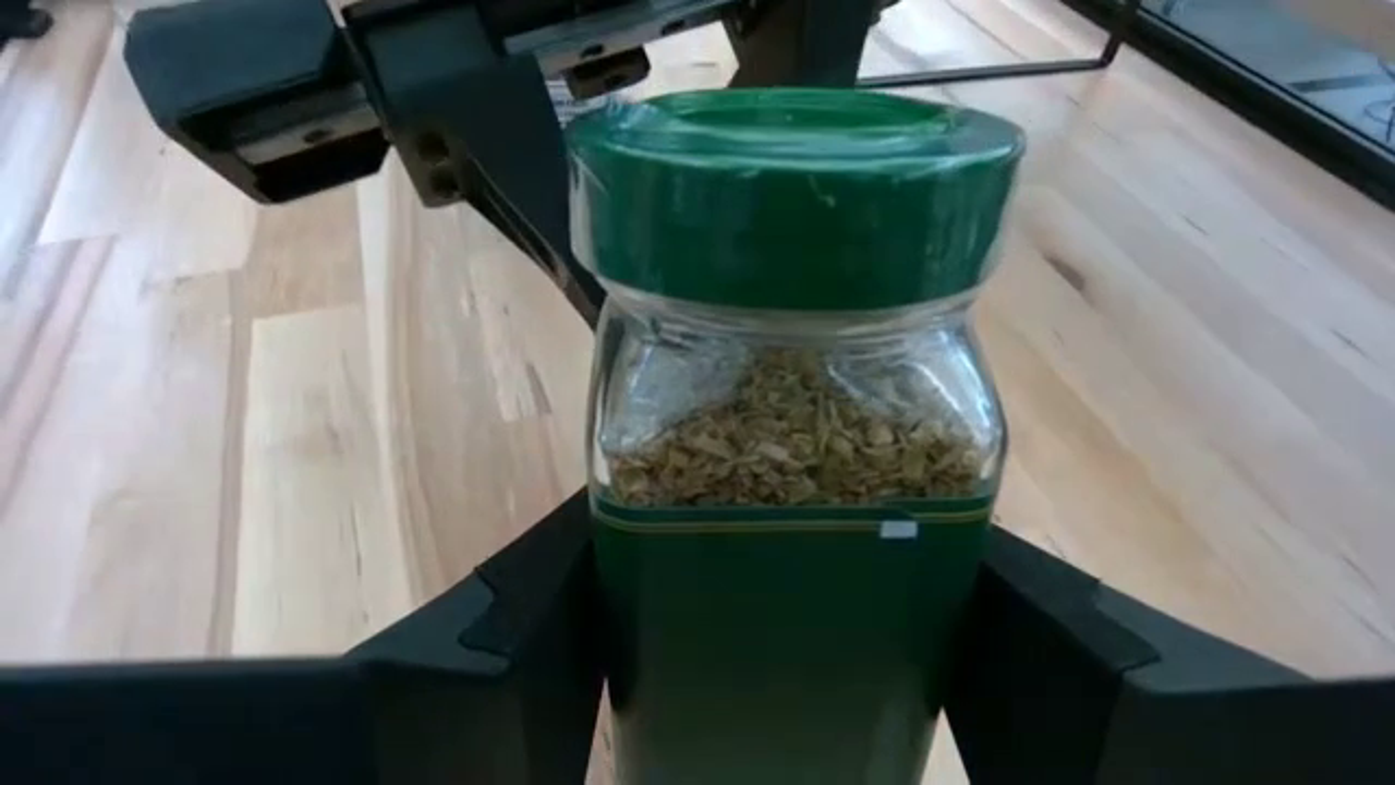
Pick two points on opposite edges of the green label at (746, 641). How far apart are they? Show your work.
Physical span ≈ 3.7 cm
Edge pixels: (614, 642), (952, 641)
Apparent span = √((952 − 614)² + (642 − 641)²) = 338 px
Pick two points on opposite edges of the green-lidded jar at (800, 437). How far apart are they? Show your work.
Physical span ≈ 4.1 cm
Edge pixels: (591, 437), (1003, 437)
Apparent span = 1003 − 591 = 412 px
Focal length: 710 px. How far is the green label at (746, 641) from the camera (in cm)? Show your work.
Distance from the camera = focal length × physical span ÷ apparent span = 710 × 3.7 ÷ 338 = 7.8 cm
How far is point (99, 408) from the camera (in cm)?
25.3
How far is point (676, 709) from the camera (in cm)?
7.9
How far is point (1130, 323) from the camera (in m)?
0.32
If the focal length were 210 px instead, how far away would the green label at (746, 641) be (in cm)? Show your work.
Distance from the camera = focal length × physical span ÷ apparent span = 210 × 3.7 ÷ 338 = 2.3 cm
